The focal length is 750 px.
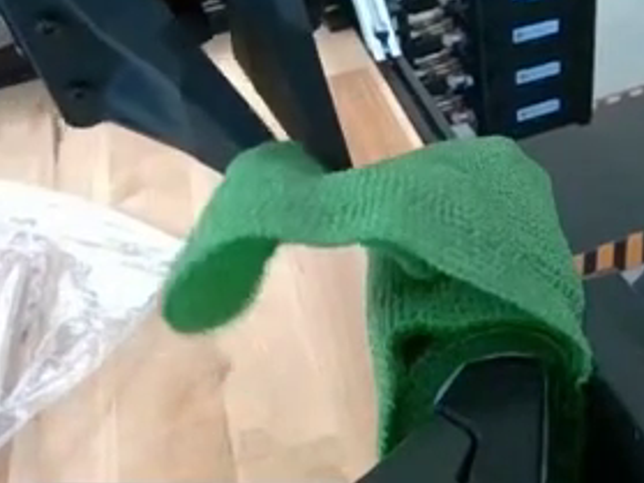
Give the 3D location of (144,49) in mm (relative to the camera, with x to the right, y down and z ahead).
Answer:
(-38, -43, 176)

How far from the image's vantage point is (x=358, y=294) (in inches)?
15.00

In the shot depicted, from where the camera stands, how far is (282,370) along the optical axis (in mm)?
357

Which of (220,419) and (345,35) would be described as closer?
(220,419)

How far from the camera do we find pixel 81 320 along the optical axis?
41.0 cm

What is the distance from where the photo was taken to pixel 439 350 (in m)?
0.094

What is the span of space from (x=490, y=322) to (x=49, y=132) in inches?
20.29

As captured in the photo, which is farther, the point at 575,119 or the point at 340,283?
the point at 575,119

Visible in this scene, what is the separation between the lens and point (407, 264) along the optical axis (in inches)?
3.93

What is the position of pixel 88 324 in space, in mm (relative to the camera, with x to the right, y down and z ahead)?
(-113, 41, 408)

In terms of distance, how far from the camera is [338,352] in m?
0.356

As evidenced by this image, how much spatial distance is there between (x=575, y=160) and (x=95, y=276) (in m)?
1.294

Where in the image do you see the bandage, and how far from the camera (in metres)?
(469,299), 0.096 metres

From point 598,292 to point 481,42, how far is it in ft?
1.428

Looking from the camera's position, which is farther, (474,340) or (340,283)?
(340,283)

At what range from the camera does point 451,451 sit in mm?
65

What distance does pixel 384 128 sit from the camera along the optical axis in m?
0.483

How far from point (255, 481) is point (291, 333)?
3.03 inches
